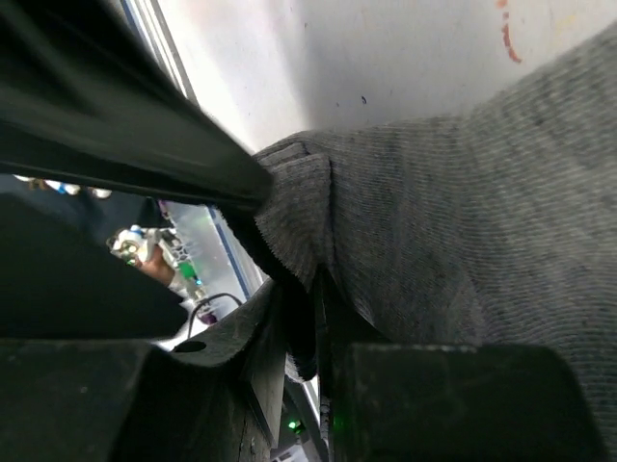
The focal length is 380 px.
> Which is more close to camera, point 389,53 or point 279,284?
Point 389,53.
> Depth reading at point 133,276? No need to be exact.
4 in.
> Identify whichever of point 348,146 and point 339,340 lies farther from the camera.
Point 348,146.
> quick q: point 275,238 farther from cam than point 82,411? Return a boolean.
True
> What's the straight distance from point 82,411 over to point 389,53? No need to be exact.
3 in.
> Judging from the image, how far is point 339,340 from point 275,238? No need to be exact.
2 in.
